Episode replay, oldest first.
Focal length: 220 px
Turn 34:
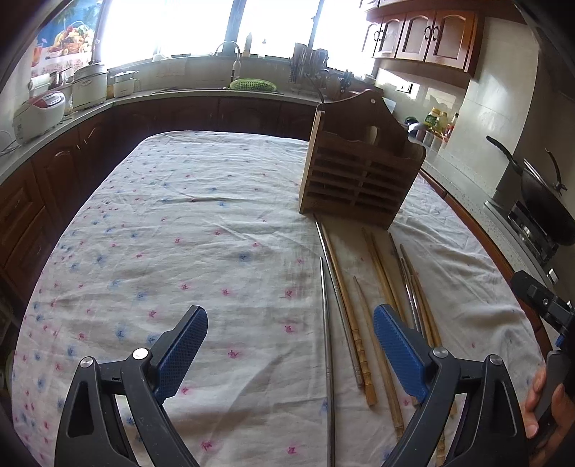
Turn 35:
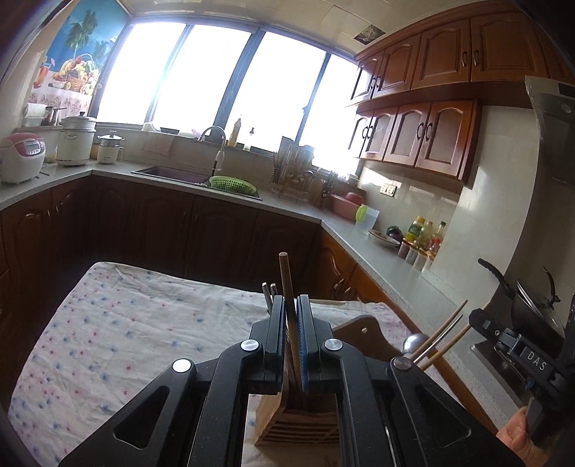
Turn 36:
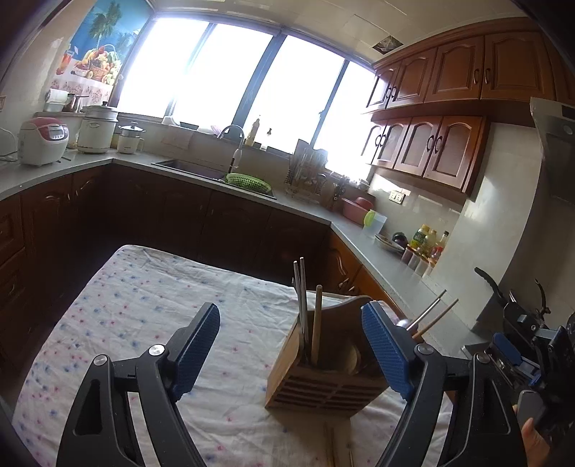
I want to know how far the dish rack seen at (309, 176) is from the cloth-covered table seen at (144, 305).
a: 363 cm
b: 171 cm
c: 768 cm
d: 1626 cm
b: 171 cm
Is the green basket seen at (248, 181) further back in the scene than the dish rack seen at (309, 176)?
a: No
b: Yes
a: No
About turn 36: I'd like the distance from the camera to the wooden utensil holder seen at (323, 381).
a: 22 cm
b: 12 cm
a: 22 cm
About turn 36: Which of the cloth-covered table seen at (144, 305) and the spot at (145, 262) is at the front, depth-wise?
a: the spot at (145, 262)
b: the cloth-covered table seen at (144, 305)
b: the cloth-covered table seen at (144, 305)
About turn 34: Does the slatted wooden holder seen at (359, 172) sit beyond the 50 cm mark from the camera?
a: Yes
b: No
b: No
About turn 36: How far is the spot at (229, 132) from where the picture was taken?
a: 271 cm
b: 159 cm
b: 159 cm
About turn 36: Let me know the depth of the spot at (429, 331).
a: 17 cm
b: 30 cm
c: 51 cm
c: 51 cm
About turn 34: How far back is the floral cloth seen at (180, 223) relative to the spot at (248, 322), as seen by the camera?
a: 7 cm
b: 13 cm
a: 7 cm
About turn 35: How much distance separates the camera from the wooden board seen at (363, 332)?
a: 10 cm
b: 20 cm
b: 20 cm
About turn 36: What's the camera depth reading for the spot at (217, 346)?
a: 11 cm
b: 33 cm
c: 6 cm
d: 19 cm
b: 33 cm
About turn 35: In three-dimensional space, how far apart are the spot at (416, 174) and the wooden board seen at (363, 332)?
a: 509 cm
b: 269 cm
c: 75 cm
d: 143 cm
d: 143 cm
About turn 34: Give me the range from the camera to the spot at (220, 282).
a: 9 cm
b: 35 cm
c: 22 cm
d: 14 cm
c: 22 cm
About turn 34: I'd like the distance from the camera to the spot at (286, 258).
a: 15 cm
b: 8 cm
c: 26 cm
c: 26 cm
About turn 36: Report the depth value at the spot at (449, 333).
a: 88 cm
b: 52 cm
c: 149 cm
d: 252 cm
b: 52 cm
